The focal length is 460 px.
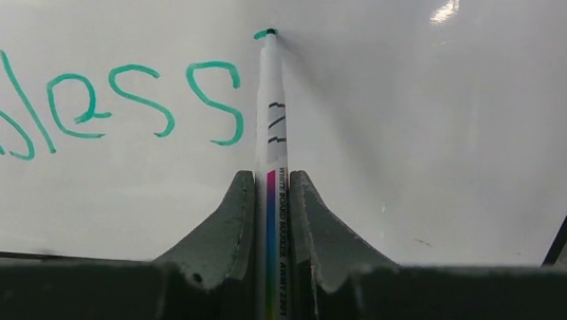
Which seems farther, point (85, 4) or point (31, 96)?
point (31, 96)

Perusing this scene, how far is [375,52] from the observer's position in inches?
7.05

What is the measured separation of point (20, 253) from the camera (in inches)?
12.53

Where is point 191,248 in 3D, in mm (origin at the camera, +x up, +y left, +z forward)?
(-16, 17, 85)

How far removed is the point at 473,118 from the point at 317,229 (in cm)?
12.8

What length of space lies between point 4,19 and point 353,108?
156 millimetres

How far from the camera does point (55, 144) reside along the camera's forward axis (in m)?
0.240

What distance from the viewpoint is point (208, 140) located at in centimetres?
22.4

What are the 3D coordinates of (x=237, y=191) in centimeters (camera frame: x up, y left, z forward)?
(-0.8, 1.2, 12.3)

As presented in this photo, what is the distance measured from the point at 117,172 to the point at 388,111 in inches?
5.82

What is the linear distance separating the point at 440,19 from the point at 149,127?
14.1cm

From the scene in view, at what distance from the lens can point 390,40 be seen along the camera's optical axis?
175 mm

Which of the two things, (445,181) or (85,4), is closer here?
(85,4)

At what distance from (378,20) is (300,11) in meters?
0.029

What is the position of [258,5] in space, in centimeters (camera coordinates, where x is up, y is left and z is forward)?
(5.9, 1.0, 17.2)

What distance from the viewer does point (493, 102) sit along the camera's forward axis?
0.618 feet

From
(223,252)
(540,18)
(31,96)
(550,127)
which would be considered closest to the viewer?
(223,252)

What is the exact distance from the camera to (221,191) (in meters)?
0.248

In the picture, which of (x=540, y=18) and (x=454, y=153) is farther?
(x=454, y=153)

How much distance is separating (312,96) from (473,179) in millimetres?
88

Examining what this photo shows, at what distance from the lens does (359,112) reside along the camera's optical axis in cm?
20.1

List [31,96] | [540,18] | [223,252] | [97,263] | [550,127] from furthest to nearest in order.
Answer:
[97,263] > [31,96] > [550,127] > [540,18] > [223,252]

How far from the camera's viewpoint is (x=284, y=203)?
124 mm
